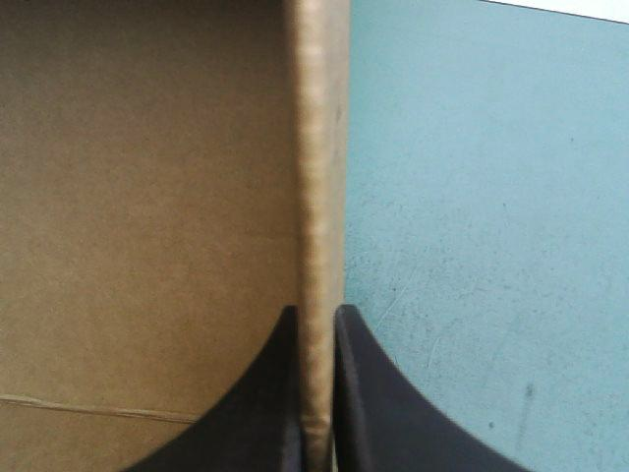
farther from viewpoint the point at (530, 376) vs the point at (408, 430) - the point at (530, 376)
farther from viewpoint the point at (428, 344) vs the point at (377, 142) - the point at (377, 142)
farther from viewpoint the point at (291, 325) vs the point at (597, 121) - the point at (597, 121)
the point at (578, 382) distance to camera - 35.8 centimeters
